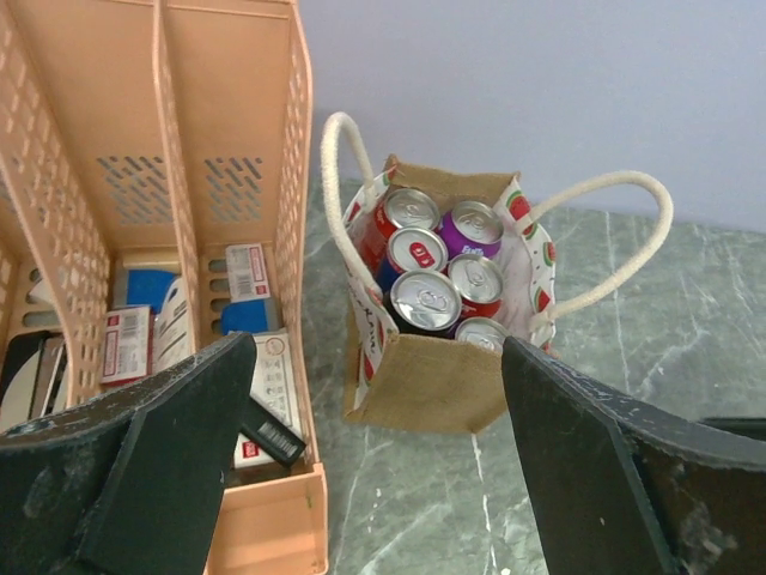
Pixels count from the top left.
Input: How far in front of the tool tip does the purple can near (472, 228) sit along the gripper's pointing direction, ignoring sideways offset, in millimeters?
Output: Roughly 252 millimeters ahead of the tips.
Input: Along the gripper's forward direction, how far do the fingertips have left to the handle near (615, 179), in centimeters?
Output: It's 22.6 centimeters.
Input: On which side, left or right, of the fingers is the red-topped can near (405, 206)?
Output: I'd say right.
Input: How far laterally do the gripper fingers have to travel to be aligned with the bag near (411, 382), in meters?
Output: About 0.021 meters to the right.
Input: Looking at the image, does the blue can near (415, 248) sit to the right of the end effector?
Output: yes
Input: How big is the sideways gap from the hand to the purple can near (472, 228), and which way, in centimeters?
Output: 8.2 centimeters to the right, roughly.
